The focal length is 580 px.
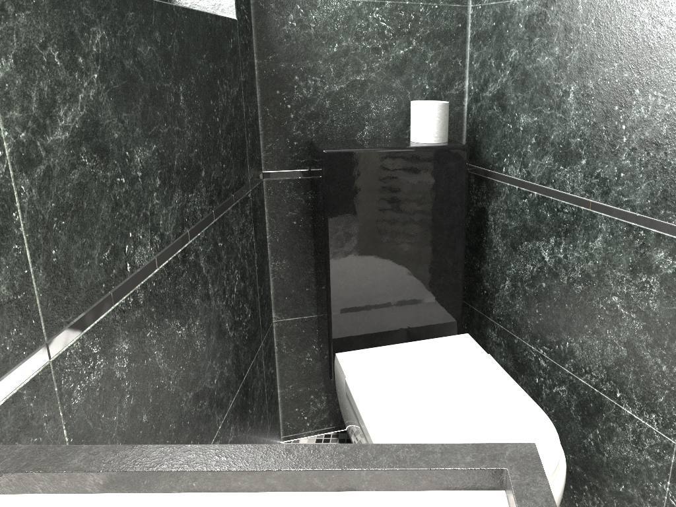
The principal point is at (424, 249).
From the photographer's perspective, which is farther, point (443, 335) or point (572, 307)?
point (443, 335)

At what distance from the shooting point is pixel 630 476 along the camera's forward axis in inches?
64.3

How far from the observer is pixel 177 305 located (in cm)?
121

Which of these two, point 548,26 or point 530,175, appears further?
point 530,175

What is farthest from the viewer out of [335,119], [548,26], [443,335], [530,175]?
[443,335]

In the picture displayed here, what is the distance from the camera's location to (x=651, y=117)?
4.62 ft

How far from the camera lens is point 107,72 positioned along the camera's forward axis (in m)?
0.92

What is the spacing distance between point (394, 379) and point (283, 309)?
602 mm

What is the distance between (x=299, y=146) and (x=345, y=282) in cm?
49

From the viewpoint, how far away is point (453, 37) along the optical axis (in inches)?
79.8

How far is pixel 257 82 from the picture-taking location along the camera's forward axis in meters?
1.85

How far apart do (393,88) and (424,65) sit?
5.3 inches

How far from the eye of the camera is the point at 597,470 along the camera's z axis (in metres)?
1.75

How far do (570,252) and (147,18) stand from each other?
4.05 feet

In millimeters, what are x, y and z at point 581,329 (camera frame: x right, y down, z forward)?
(470, 242, 1732)

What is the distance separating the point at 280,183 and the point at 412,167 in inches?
18.5

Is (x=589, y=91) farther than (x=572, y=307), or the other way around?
(x=572, y=307)

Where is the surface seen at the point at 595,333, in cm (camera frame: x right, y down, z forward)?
(50, 24, 168)

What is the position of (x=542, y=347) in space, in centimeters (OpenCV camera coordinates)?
(39, 33, 191)

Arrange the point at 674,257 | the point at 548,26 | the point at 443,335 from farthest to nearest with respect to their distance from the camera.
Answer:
1. the point at 443,335
2. the point at 548,26
3. the point at 674,257

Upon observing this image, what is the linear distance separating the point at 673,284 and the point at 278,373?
1.45m

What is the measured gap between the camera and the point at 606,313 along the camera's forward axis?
163cm

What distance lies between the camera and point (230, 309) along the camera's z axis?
1.58 metres
